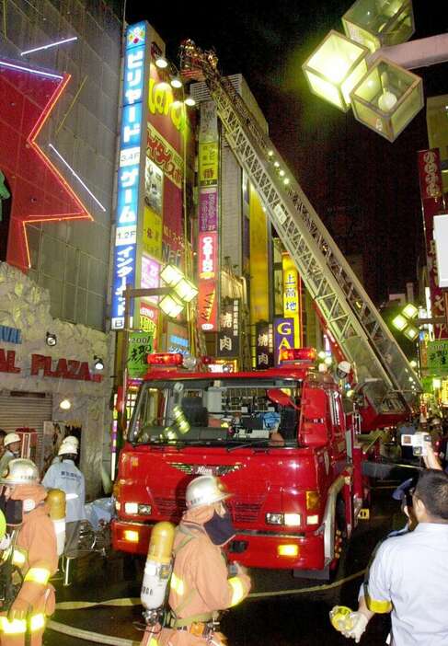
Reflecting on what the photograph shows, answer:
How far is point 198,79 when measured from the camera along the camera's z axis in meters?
24.0

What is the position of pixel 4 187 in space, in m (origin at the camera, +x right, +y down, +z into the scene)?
(-5.23, -3.23, 11.71)

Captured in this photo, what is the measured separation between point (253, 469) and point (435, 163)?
22.0 m

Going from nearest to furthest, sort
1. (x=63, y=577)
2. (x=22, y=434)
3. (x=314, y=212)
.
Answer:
(x=63, y=577)
(x=22, y=434)
(x=314, y=212)

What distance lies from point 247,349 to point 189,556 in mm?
24407

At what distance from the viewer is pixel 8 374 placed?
1166 cm

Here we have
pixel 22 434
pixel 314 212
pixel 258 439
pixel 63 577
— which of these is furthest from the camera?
pixel 314 212

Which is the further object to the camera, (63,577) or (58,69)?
(58,69)

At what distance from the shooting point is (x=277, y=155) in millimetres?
21109

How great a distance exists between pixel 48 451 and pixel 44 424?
27.6 inches

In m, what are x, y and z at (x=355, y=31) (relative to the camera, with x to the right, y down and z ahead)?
(1.07, -2.36, 3.99)

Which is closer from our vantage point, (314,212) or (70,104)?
(70,104)

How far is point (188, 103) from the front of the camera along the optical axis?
2070cm

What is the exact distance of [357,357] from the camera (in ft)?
49.3

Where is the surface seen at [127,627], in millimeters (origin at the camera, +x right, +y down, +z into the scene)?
(-1051, 3309, 5359)

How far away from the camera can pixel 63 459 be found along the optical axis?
25.1 ft

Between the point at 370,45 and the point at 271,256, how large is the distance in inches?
1057

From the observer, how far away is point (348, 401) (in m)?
8.38

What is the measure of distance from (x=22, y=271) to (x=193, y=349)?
10.0m

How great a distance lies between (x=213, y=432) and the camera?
6277 mm

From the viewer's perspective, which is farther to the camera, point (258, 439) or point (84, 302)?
point (84, 302)

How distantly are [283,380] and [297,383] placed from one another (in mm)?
180

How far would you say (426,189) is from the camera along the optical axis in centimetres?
2338
